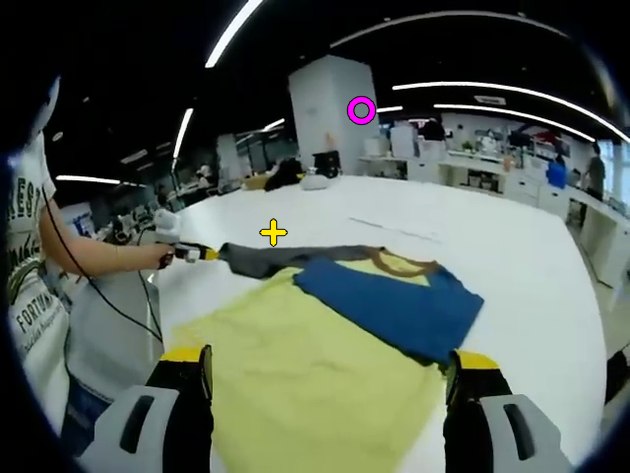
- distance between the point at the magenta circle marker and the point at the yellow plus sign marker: 3.33 metres
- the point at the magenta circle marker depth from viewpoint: 2.88 metres
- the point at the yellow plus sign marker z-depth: 0.63 metres
